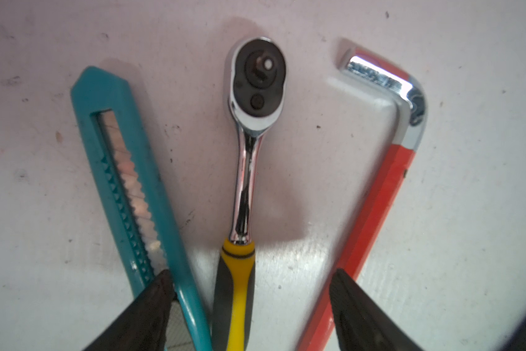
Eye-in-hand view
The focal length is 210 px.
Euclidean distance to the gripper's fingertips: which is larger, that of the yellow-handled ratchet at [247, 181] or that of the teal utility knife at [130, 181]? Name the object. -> teal utility knife
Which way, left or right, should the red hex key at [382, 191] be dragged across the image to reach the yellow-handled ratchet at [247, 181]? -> left
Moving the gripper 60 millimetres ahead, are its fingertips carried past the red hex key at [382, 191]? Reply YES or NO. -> YES
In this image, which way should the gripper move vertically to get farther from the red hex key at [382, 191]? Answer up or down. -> down
